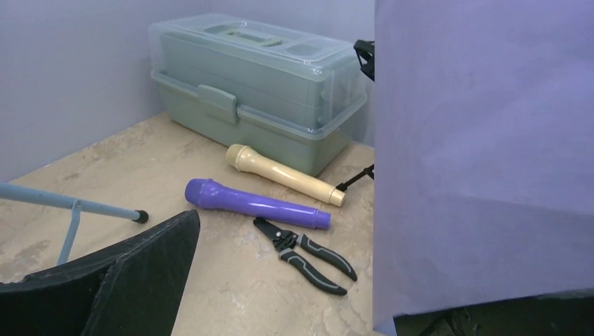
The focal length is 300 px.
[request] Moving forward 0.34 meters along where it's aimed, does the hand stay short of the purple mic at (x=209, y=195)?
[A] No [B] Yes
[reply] A
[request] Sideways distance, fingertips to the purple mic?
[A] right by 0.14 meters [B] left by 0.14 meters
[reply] B
